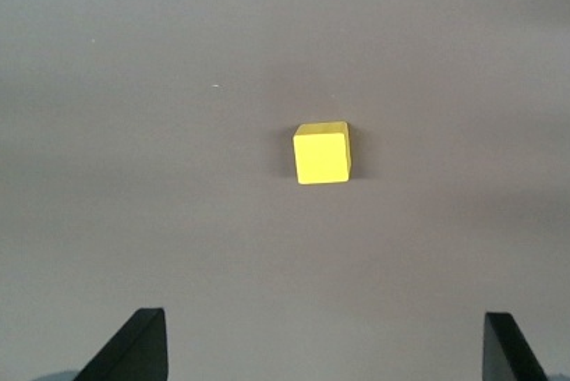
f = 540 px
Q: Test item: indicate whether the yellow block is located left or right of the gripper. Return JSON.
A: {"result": "left"}
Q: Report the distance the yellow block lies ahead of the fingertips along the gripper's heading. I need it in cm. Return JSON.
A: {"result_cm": 35.3}
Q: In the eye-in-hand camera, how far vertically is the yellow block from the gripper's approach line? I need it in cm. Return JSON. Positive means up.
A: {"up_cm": 0.7}
